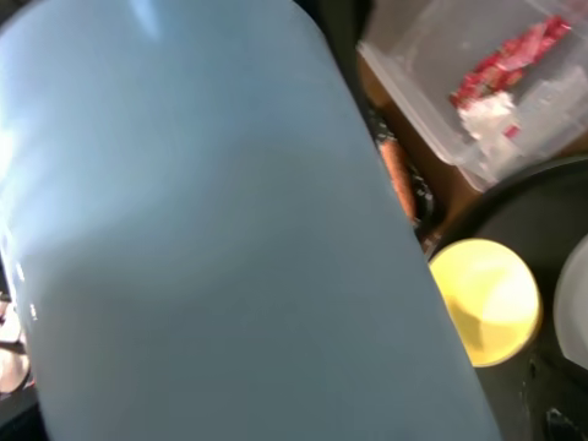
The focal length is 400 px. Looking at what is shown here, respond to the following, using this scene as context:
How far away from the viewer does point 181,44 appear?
70 millimetres

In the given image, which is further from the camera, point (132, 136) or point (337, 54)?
point (337, 54)

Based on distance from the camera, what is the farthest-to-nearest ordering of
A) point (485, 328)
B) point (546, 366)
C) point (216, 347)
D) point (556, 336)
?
1. point (485, 328)
2. point (556, 336)
3. point (546, 366)
4. point (216, 347)

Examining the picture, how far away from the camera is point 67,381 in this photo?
0.063m

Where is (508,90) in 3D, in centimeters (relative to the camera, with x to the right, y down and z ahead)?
(25.5, -15.5, 45.2)

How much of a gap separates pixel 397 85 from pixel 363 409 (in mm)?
597

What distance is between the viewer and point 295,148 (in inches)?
2.76

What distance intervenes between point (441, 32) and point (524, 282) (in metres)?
0.394

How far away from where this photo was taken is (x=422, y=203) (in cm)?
50.5

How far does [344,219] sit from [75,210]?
44 mm

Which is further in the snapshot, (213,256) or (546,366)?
(546,366)

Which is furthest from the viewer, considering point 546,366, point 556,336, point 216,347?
point 556,336

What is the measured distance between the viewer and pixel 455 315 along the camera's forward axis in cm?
42.3

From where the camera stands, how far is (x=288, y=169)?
68 mm

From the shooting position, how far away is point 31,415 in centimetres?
6.7

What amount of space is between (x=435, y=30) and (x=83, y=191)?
0.628 metres

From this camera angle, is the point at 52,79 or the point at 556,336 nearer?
the point at 52,79

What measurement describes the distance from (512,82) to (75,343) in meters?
0.512

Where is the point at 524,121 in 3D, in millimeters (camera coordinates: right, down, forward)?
(209, -89, 344)

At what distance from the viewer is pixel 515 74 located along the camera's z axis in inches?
17.29

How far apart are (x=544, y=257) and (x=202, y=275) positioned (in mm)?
406

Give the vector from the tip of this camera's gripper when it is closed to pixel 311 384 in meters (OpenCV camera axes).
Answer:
(-0.004, -0.010, -0.035)

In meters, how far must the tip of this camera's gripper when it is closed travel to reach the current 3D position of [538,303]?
0.310

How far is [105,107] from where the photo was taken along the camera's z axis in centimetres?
6.8

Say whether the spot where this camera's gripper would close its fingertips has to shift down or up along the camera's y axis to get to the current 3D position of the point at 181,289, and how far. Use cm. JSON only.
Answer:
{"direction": "up", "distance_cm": 2.4}

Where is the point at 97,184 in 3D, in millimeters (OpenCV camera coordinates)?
(-31, -6, 65)

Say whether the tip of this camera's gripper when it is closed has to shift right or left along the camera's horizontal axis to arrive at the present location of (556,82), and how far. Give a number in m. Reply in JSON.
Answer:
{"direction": "right", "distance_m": 0.215}
